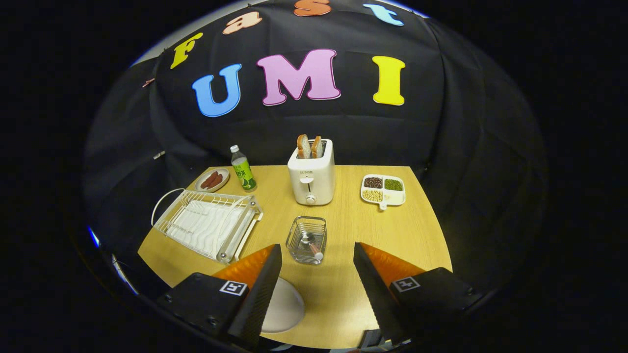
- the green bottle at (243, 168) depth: 21.0 inches.
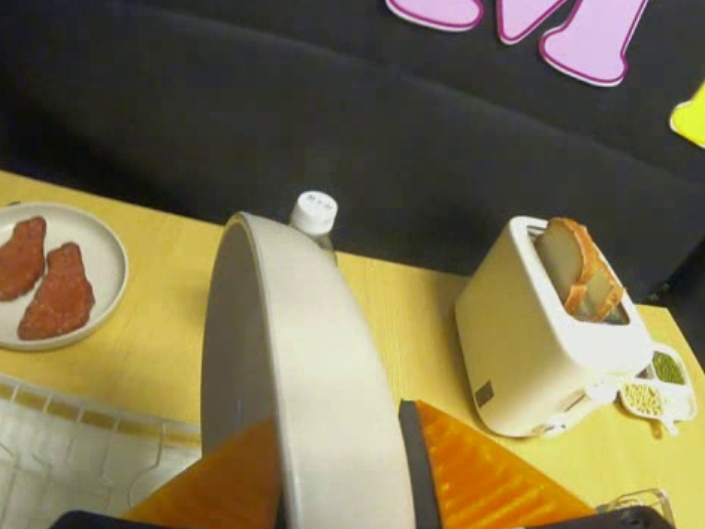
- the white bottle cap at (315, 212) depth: 12.7 inches.
